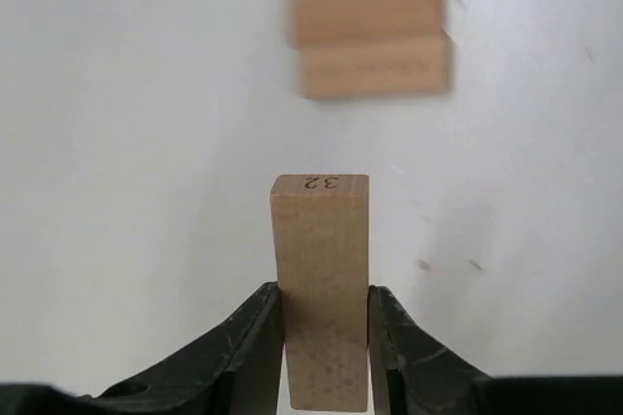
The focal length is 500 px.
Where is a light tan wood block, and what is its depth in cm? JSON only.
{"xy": [400, 6], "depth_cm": 23.0}
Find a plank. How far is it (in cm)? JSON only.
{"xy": [319, 211], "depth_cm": 12.4}
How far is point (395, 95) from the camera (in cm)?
25.3
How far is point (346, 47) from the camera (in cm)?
24.3
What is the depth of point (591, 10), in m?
0.214
